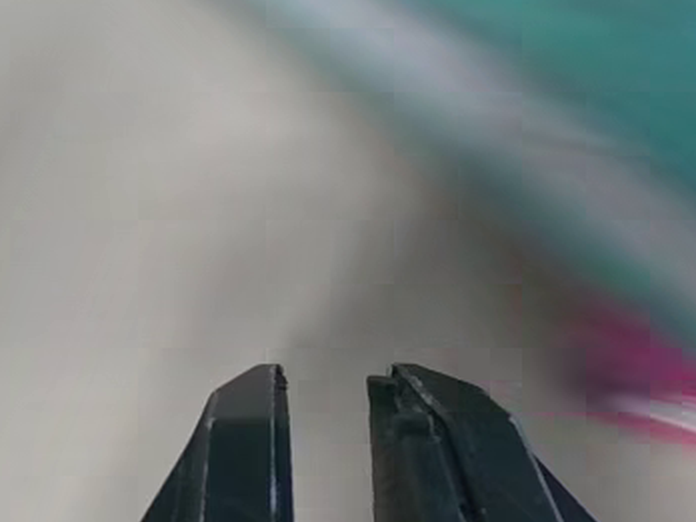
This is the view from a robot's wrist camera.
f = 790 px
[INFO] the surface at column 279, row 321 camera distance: 125 millimeters
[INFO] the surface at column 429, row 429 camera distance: 76 millimeters
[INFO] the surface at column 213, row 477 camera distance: 67 millimeters
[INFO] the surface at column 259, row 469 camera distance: 68 millimeters
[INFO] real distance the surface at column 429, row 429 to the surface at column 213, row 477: 21 millimeters
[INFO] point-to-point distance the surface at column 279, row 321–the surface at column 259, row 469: 57 millimeters
